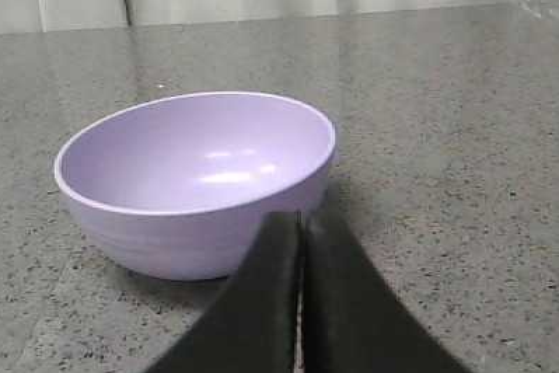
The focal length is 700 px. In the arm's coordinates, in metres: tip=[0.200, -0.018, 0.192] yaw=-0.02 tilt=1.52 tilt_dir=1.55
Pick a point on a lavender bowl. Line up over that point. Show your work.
Lavender bowl: at (173, 180)
Spot straight below the gripper: below the picture
Error right in the picture ≈ -0.073 m
Error up in the picture ≈ 0.234 m
Picture right, in the arm's axes = (cos(yaw), sin(yaw)) = (cos(-0.02), sin(-0.02)) = (1.000, -0.020)
Picture up, in the arm's axes = (-sin(yaw), cos(yaw)) = (0.020, 1.000)
Move = error right * picture right + error up * picture up = -0.073 * (1.000, -0.020) + 0.234 * (0.020, 1.000) = (-0.068, 0.235) m
Target = tip + move = (0.200, -0.018) + (-0.068, 0.235) = (0.132, 0.217) m
Distance to move = sqrt((-0.068)^2 + 0.235^2) = 0.245 m
Lined up before moving (within 0.02 m)? 0.245 >= 0.02, so no
